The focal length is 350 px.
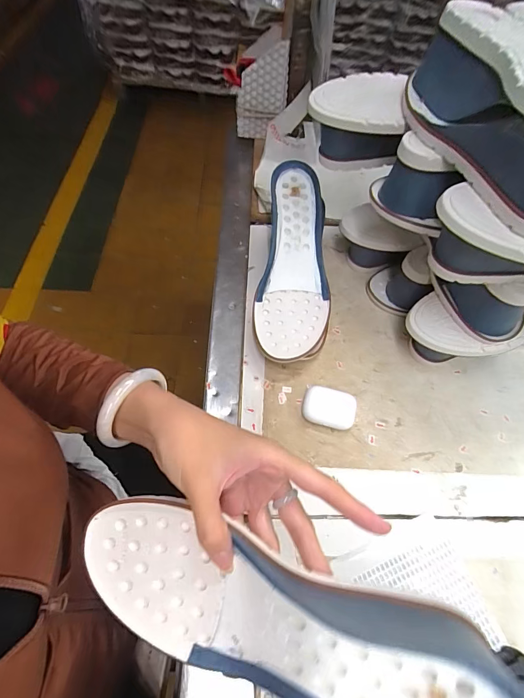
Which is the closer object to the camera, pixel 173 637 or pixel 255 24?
pixel 173 637

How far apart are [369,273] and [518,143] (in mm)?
270

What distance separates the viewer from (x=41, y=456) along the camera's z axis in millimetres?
224

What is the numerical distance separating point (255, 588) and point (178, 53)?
2591 millimetres

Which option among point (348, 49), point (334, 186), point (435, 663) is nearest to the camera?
point (435, 663)

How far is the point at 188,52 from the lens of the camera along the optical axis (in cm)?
197.8

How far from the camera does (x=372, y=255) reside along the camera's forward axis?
0.52 metres

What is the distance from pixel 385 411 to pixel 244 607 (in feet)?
0.86

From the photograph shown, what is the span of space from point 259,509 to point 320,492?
50 millimetres

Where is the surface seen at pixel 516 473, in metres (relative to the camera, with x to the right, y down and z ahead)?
(0.280, 0.137, 0.387)

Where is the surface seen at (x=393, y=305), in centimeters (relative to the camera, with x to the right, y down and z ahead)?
(18.0, -6.0, 48.2)

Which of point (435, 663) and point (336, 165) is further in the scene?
point (336, 165)

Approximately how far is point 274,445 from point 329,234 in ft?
1.39

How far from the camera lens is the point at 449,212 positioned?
0.29 metres

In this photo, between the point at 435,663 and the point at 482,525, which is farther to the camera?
the point at 482,525

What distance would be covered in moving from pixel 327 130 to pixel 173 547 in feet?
1.39

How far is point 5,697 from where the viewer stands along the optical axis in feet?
0.58

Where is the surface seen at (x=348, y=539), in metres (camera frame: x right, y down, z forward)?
(0.085, 0.186, 0.343)

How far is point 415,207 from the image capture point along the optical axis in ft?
1.21

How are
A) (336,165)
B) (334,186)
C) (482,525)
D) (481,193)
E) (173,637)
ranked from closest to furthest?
(173,637), (481,193), (482,525), (336,165), (334,186)

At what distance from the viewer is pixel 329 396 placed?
0.40m

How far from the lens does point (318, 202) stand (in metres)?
0.47

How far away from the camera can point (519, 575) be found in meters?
0.34
